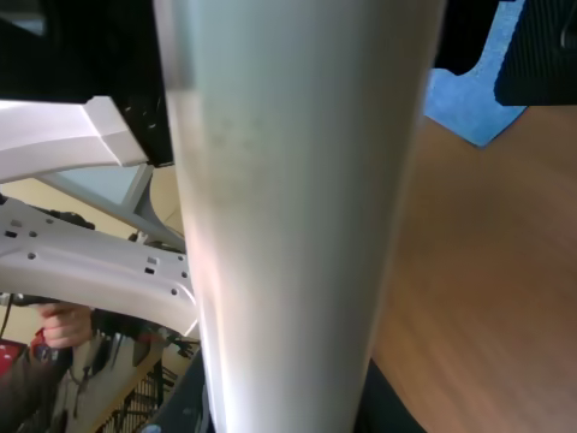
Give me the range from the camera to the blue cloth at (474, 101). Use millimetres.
approx. 456 mm

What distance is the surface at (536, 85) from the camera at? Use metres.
approx. 0.099 m

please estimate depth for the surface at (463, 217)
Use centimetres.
approx. 40.1 cm

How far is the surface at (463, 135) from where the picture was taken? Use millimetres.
approx. 446 mm

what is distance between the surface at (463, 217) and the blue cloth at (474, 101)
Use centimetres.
approx. 14.8 cm

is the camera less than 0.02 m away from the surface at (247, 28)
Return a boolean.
false

